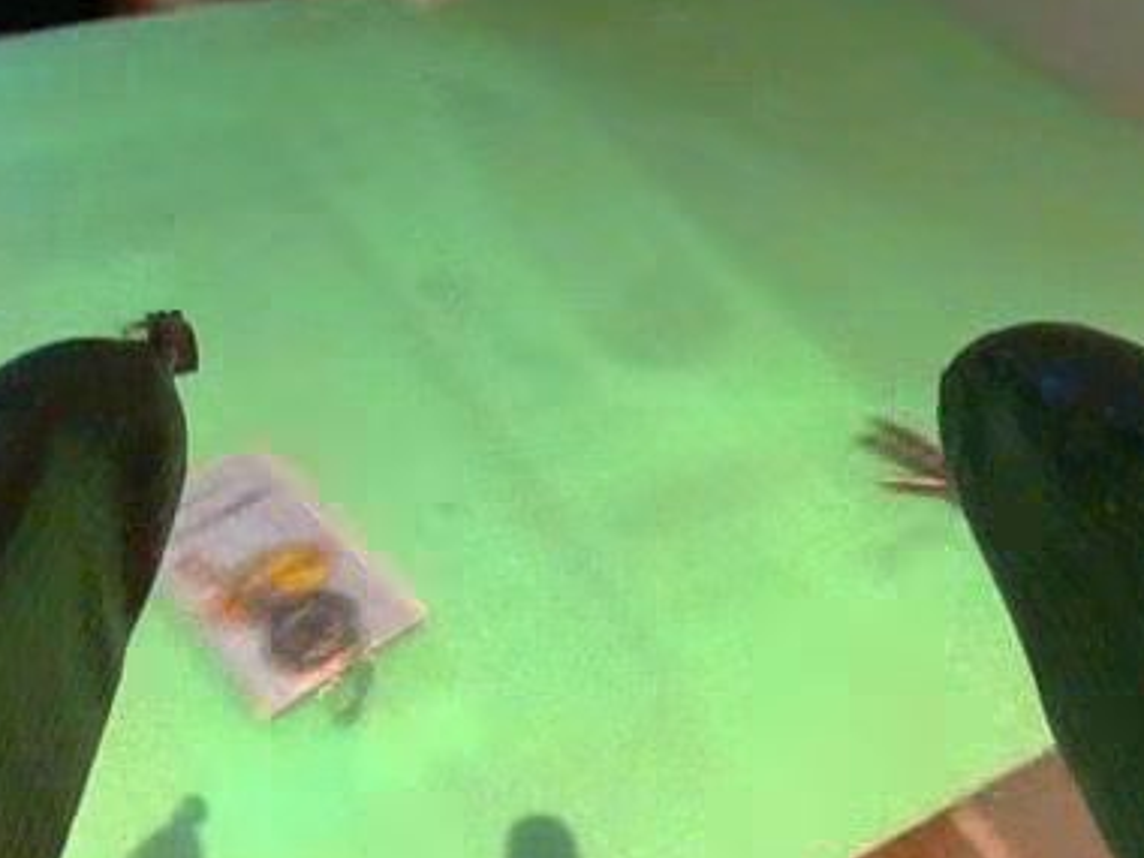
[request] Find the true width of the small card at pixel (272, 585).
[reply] 4.7 cm
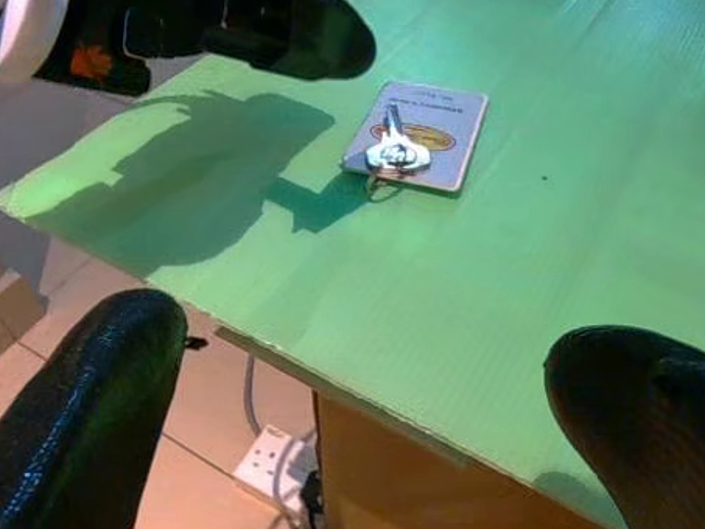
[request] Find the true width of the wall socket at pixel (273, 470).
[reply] 8.1 cm
